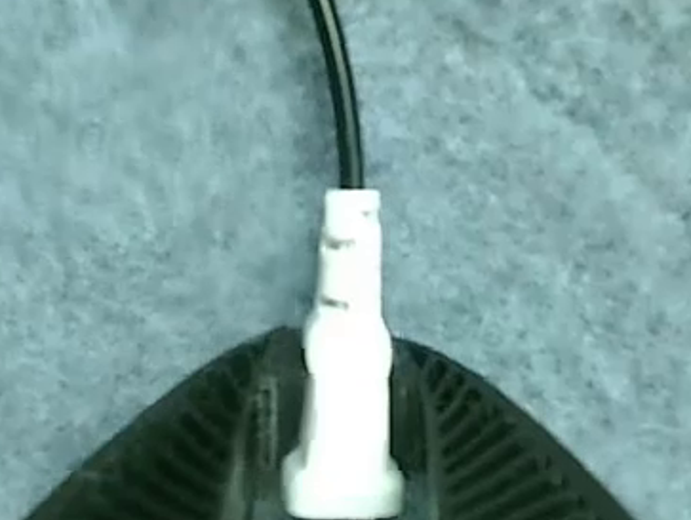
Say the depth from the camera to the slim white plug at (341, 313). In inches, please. 4.3 in
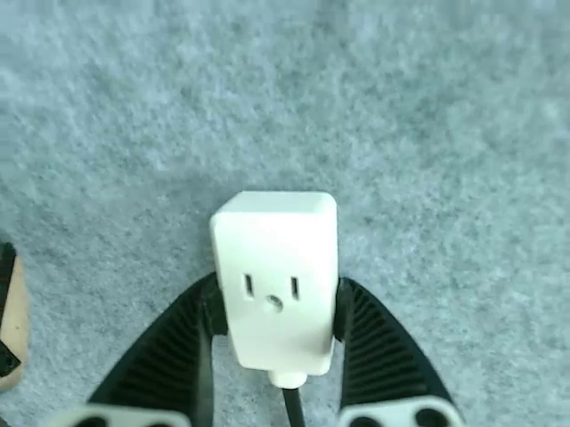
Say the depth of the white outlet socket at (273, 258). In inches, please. 3.9 in
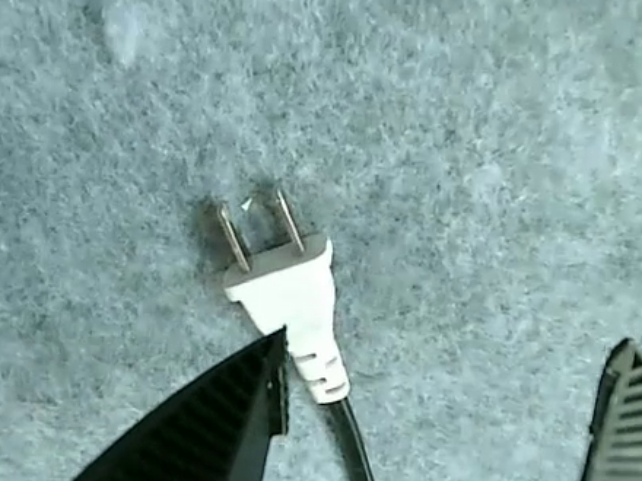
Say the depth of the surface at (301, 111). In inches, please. 5.3 in
